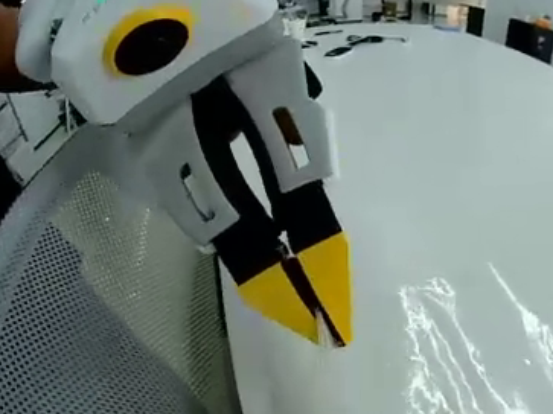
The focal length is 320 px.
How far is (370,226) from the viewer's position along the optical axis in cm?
27.1

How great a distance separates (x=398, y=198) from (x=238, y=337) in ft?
0.637

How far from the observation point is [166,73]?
10.4 centimetres

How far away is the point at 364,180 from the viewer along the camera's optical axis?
0.327 metres

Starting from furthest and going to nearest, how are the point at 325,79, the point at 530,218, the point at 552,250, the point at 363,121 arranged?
the point at 325,79 > the point at 363,121 > the point at 530,218 > the point at 552,250

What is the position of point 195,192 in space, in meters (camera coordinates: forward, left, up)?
(0.134, 0.034, 0.007)

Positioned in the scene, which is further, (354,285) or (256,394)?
(354,285)

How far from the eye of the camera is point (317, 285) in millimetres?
125

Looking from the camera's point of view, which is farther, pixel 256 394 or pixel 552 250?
pixel 552 250

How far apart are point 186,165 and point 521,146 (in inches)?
17.32

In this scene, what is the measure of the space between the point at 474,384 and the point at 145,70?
23.0 cm

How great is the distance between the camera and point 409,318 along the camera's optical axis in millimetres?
194

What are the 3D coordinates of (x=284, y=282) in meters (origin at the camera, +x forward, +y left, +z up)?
(0.127, -0.003, -0.030)

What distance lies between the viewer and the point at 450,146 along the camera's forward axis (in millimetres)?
364

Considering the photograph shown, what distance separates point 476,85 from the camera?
0.564 metres

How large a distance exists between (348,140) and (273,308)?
0.315m

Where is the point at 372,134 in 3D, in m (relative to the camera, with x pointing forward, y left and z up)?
(0.408, -0.120, 0.100)

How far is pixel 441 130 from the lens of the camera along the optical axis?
40.3 cm

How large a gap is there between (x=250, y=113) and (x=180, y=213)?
0.049m

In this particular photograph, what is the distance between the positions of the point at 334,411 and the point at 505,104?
0.603m

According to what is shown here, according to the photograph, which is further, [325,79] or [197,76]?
[325,79]

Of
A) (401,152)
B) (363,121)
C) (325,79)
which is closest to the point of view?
(401,152)

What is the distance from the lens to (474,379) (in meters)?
0.148
